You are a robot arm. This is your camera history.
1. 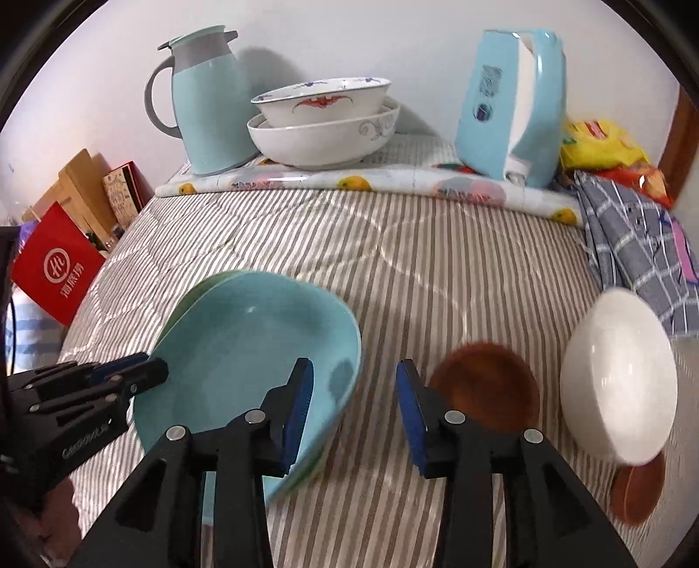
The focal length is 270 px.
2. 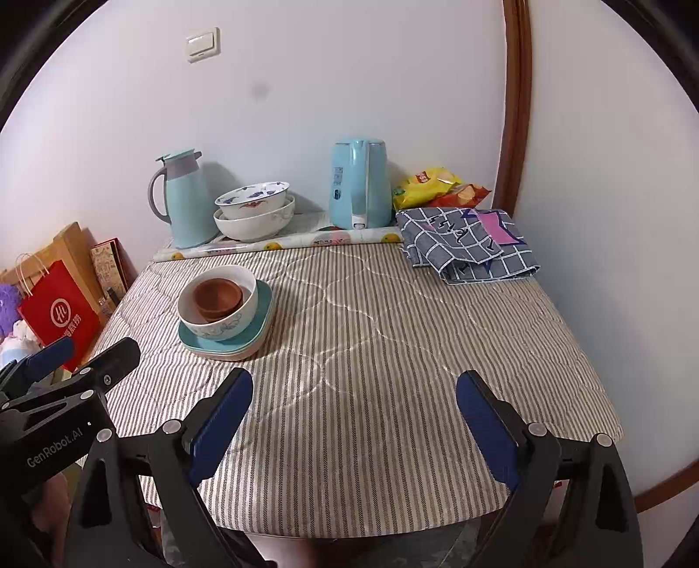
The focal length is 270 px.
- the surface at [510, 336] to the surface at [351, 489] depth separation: 14 cm.
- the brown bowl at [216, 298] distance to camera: 35 cm.
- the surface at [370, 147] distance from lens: 47 cm.
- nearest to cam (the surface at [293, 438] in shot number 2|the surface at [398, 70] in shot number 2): The surface at [293, 438] in shot number 2.
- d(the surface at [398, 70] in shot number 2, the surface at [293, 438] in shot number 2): 75 cm.
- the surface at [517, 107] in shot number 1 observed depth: 19 cm.
